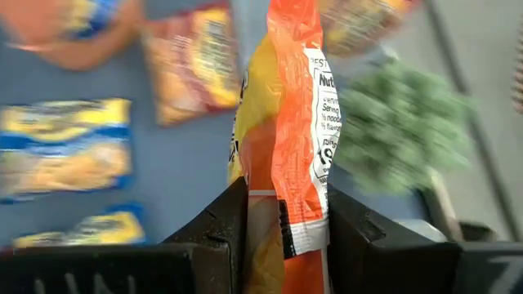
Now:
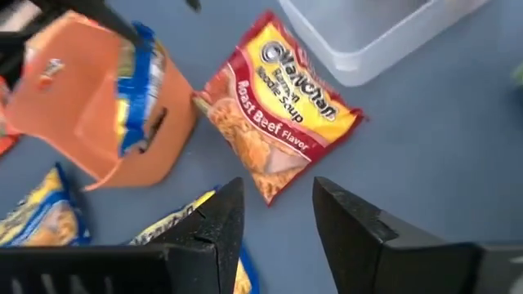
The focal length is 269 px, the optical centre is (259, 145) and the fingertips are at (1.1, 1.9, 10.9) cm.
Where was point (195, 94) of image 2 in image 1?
[139, 22]
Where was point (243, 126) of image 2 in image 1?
[170, 67]
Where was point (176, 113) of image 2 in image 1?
[122, 28]
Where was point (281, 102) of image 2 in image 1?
[204, 66]
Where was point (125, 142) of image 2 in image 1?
[81, 33]
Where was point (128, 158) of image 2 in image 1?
[76, 44]
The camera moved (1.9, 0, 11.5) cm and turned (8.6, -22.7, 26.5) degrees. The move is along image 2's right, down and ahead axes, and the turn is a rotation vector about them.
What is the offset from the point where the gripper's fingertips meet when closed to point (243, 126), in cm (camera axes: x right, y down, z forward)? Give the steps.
In image 1: (170, 67)
Lens distortion: small
Without the rotation = (170, 67) rotated by (-8.6, 22.7, -26.5) degrees = (263, 132)
Disparity in x = 263 - 243 = 20 px
Pixels from centre = 263 - 259 = 4 px
Depth = (focal length * move right - pixels from centre * move ahead) / disparity = (269 * 1.9 - 4 * 11.5) / 20 = (511.1 - 46) / 20 = 465.1 / 20 = 23.3 cm
Right of the camera = (x - centre x) * depth / focal length = (243 - 259) * 23.3 / 269 = -1.4 cm
Down from the camera = (y - centre y) * depth / focal length = (126 - 145) * 23.3 / 269 = -1.6 cm
Offset = (right, down, depth) - fingertips = (-1.4, -1.6, 23.3) - (1.1, 1.9, 10.9) = (-2.5, -3.5, 12.4) cm
Between the fingers? no
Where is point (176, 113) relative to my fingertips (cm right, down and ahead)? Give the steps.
In image 1: (122, 28)
Lens distortion: small
Without the rotation = (122, 28) rotated by (-8.6, 22.7, -26.5) degrees = (216, 123)
Disparity in x = 216 - 176 = 40 px
Pixels from centre = 216 - 259 = -43 px
Depth = (focal length * move right - pixels from centre * move ahead) / disparity = (269 * 1.9 - (-43) * 11.5) / 40 = (511.1 - (-494.5)) / 40 = 1005.6 / 40 = 25.1 cm
Right of the camera = (x - centre x) * depth / focal length = (176 - 259) * 25.1 / 269 = -7.7 cm
Down from the camera = (y - centre y) * depth / focal length = (113 - 145) * 25.1 / 269 = -3.0 cm
Offset = (right, down, depth) - fingertips = (-7.7, -3.0, 25.1) - (1.1, 1.9, 10.9) = (-8.8, -4.9, 14.2) cm
Between the fingers? no
